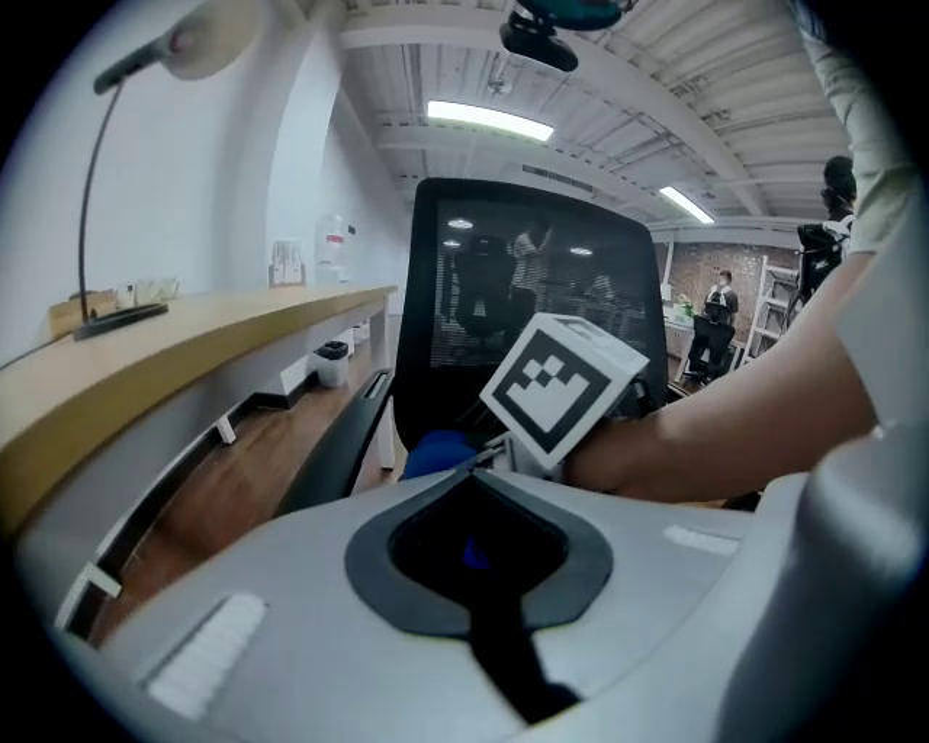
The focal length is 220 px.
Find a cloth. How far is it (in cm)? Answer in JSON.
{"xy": [431, 454], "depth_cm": 22.6}
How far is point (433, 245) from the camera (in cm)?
30.4
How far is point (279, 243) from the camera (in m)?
0.450
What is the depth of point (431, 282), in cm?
30.0
